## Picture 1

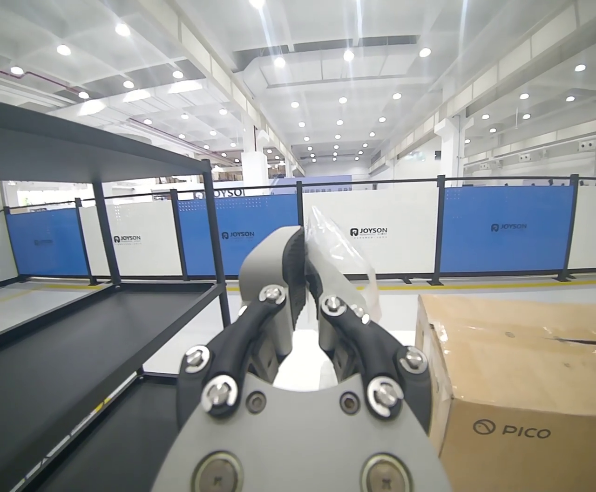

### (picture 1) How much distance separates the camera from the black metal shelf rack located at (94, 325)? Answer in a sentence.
Looking through the camera, the black metal shelf rack located at (94, 325) is about 45 cm away.

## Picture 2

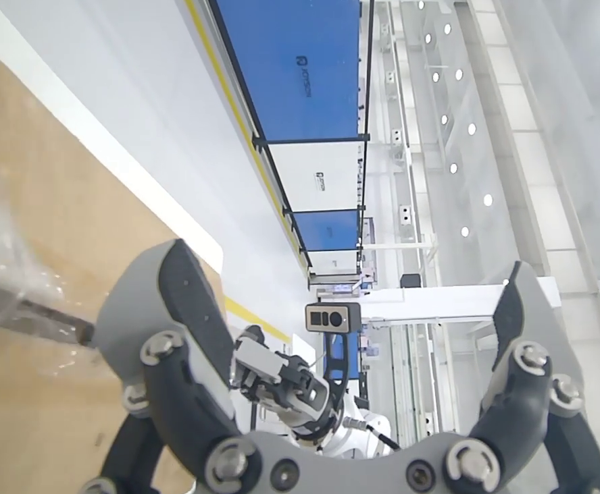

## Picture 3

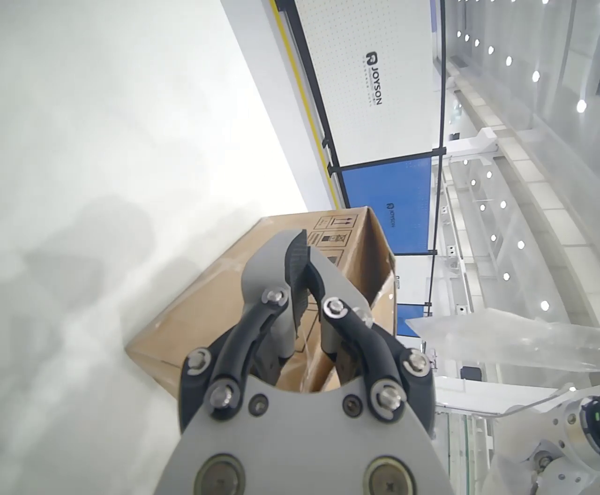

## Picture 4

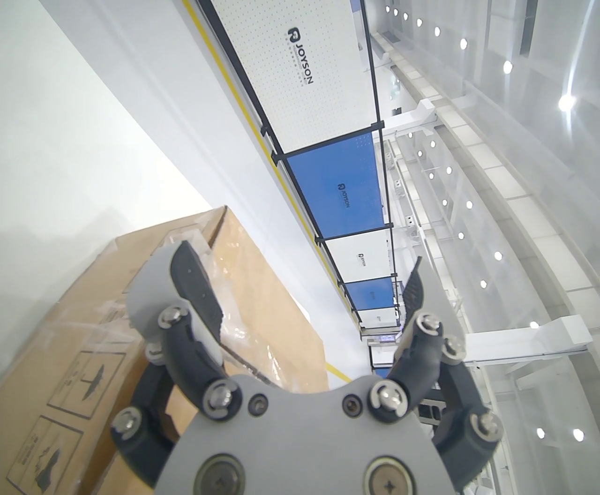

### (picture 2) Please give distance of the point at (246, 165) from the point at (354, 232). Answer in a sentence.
The distance separating the point at (246, 165) and the point at (354, 232) is roughly 240 cm.

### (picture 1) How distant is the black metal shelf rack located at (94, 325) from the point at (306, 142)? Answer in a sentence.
Measured in 3D, the distance from the point at (306, 142) to the black metal shelf rack located at (94, 325) is 673 cm.

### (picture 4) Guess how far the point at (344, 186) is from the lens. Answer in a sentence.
The z-distance from the camera to the point at (344, 186) is 267 cm.

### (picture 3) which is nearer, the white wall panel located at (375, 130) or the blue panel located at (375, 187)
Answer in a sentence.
Of the white wall panel located at (375, 130) and the blue panel located at (375, 187), the one in front from the camera's view is the white wall panel.

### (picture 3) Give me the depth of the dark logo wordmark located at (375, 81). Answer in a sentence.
Measured from the camera, the dark logo wordmark located at (375, 81) is 180 cm away.

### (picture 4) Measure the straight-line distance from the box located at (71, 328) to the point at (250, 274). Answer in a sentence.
The 3D distance between the box located at (71, 328) and the point at (250, 274) comes to 14 cm.

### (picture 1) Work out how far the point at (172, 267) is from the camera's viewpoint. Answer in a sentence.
The depth of the point at (172, 267) is 269 cm.

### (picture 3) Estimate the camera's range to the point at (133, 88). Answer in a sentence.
The depth of the point at (133, 88) is 18 cm.

